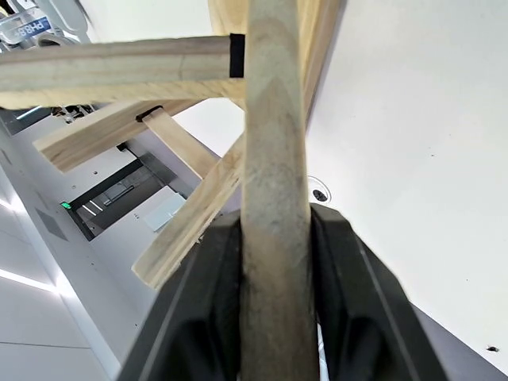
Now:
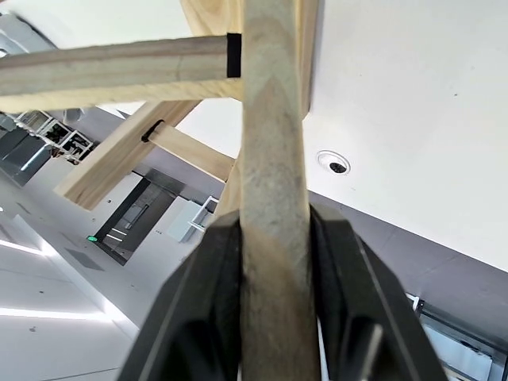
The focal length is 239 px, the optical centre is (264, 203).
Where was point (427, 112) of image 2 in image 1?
[406, 164]
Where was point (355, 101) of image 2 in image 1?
[346, 138]
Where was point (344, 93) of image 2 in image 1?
[338, 127]
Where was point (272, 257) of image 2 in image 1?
moved
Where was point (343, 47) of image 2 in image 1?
[344, 85]
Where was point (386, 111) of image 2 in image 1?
[371, 154]
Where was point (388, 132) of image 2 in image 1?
[370, 173]
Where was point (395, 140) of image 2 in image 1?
[374, 183]
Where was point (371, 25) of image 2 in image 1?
[372, 72]
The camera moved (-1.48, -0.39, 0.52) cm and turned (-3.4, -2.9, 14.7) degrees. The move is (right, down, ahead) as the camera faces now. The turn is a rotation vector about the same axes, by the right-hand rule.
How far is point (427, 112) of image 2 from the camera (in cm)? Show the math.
In image 1: (406, 164)
Lens distortion: small
Without the rotation = (406, 164) rotated by (3.4, 2.9, -14.7) degrees = (408, 110)
Parallax in x = 408 - 427 = -19 px
Pixels from centre = 408 - 264 = 144 px
Depth = (focal length * move right - pixels from centre * move ahead) / parallax = (239 * (-1.48) - 144 * 0.52) / (-19) = (-353.72 - 74.88) / (-19) = -428.6 / (-19) = 22.6 cm
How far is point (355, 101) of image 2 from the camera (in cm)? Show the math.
In image 1: (346, 138)
Lens distortion: small
Without the rotation = (346, 138) rotated by (3.4, 2.9, -14.7) degrees = (340, 100)
Parallax in x = 340 - 355 = -15 px
Pixels from centre = 340 - 264 = 76 px
Depth = (focal length * move right - pixels from centre * move ahead) / parallax = (239 * (-1.48) - 76 * 0.52) / (-15) = (-353.72 - 39.52) / (-15) = -393.24 / (-15) = 26.2 cm
